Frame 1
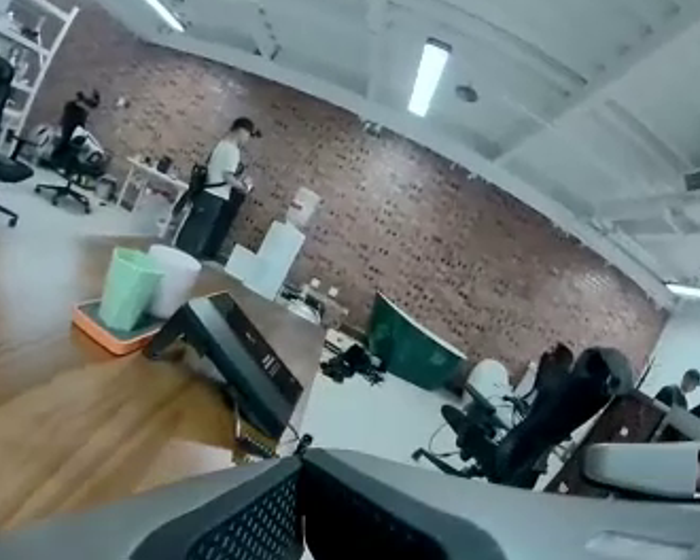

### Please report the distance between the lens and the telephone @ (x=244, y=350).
1.2 ft

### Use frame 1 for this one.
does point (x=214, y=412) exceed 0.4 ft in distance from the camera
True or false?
true

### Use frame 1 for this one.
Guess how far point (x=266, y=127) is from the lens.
10.9 ft

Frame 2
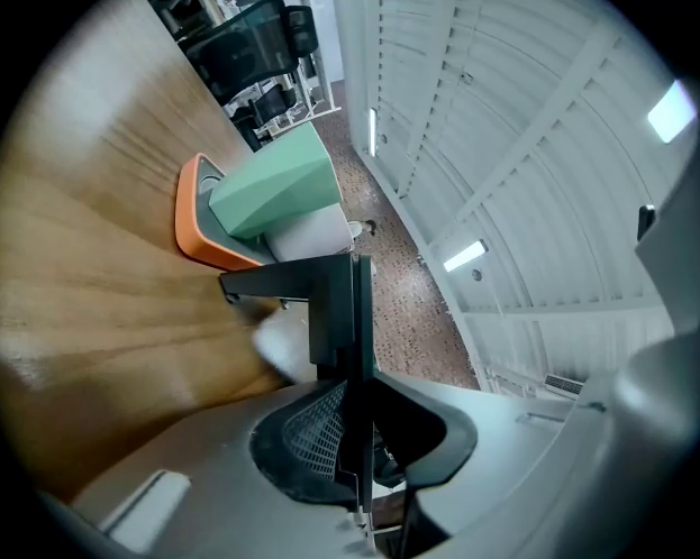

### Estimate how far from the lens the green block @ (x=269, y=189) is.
0.3 ft

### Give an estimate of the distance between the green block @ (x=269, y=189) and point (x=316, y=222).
0.2 ft

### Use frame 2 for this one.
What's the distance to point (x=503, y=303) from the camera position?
6.6 ft

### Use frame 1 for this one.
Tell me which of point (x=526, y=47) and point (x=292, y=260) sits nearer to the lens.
point (x=526, y=47)

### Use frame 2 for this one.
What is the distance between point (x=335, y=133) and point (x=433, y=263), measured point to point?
15.0 ft

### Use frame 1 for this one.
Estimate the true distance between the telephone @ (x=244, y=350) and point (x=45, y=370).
0.7 ft

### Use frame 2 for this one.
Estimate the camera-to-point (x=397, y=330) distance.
9.9 ft

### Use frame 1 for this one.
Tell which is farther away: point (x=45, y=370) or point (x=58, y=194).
point (x=58, y=194)

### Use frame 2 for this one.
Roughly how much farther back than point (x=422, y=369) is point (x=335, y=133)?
4.1 ft

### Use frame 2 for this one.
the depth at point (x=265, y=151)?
0.3 ft

